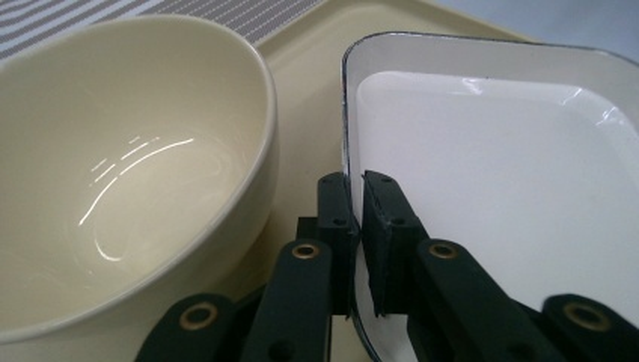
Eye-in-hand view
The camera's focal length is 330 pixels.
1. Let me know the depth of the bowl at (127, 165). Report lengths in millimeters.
Estimated at 167 mm.
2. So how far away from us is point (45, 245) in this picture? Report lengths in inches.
Estimated at 5.3 in.
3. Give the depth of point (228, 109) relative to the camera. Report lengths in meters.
It's about 0.152 m away.
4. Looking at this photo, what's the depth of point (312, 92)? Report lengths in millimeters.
Approximately 196 mm.
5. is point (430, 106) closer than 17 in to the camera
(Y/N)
Y
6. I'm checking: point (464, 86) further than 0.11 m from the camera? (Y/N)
Y
